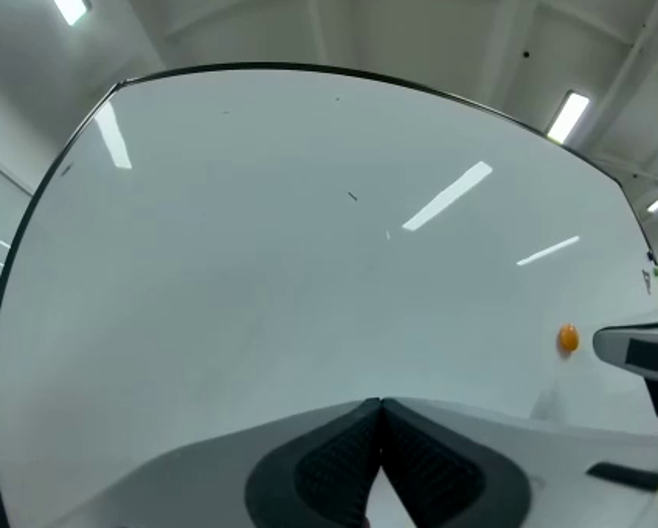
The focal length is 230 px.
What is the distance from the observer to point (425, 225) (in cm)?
20.5

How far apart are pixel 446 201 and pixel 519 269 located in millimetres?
106

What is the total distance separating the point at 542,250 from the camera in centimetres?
20.4

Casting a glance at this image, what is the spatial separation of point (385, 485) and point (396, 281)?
15.3 cm

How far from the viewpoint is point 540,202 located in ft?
0.791

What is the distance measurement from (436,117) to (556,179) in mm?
237

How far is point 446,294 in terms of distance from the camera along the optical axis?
176 millimetres

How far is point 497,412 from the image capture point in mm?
134

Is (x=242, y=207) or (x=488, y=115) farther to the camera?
(x=488, y=115)

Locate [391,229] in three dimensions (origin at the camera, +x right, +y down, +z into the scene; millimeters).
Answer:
(55, -32, 201)

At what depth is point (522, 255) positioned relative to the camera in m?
0.199

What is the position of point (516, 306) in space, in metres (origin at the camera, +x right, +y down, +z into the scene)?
(0.174, 0.038, 0.173)

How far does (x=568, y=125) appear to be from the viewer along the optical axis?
3.717 feet

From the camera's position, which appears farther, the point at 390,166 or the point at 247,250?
the point at 390,166

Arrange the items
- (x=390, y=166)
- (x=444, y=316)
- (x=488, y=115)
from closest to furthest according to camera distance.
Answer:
(x=444, y=316) → (x=390, y=166) → (x=488, y=115)

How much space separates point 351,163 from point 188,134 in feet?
0.638

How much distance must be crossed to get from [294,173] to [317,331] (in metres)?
0.151

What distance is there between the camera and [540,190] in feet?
0.833

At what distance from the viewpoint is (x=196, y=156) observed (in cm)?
23.3

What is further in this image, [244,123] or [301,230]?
[244,123]

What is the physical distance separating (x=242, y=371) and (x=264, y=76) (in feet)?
1.284

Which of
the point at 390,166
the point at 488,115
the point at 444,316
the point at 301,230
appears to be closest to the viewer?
the point at 444,316

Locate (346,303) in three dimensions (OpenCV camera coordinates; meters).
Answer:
(0.013, 0.029, 0.171)
